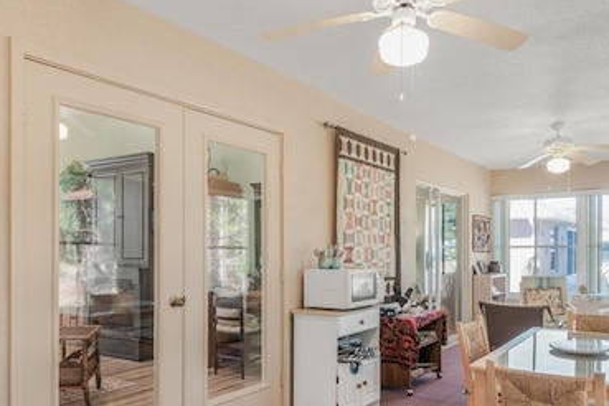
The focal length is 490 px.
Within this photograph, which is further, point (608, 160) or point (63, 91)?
point (608, 160)

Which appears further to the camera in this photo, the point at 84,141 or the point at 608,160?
the point at 608,160

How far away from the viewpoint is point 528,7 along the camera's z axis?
271 centimetres

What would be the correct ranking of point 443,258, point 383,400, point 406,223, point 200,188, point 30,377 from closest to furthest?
point 30,377
point 200,188
point 383,400
point 406,223
point 443,258

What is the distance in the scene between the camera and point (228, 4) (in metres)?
2.89

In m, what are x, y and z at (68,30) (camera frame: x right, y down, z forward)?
(-1.18, -0.86, 2.71)

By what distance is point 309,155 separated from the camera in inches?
167

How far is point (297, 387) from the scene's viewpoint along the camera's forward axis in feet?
12.5

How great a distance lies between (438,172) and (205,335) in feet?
13.6

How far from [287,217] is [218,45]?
1.34 meters

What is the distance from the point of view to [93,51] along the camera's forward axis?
281 centimetres

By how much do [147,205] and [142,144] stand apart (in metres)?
0.36

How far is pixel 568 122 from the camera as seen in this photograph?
16.5 feet

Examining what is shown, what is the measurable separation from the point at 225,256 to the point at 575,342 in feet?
7.76

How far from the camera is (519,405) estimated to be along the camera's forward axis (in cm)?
185

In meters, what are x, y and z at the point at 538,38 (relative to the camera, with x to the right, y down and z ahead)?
(1.50, -1.04, 3.10)

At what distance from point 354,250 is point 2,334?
2.93 metres

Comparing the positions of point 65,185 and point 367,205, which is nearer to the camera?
point 65,185

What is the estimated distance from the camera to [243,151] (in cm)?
370

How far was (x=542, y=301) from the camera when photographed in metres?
6.23

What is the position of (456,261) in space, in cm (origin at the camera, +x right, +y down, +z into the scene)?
(228, 88, 711)

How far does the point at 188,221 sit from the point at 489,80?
8.35ft

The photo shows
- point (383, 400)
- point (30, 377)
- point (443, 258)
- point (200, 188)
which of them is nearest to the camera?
point (30, 377)
